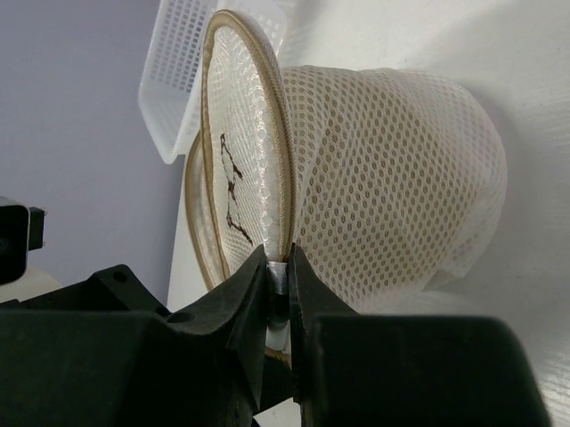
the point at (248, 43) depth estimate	125 mm
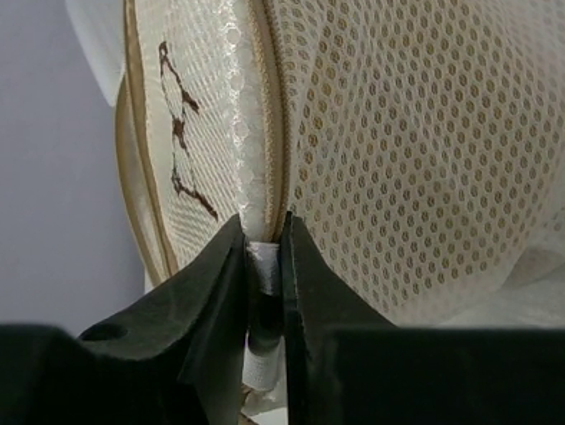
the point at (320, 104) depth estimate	139 mm
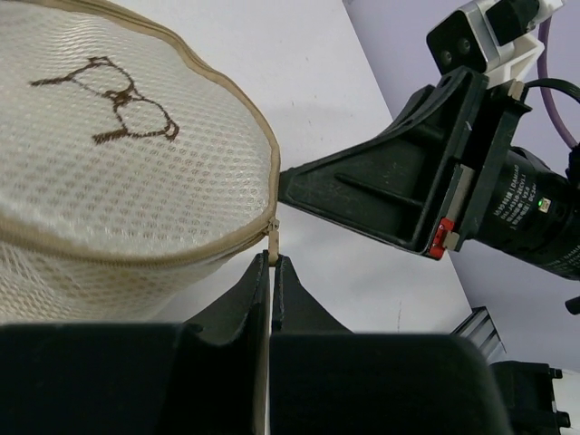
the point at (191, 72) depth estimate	184 mm
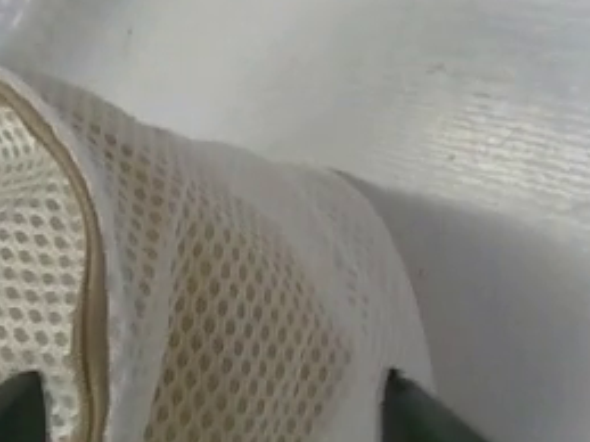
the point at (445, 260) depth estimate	281 mm
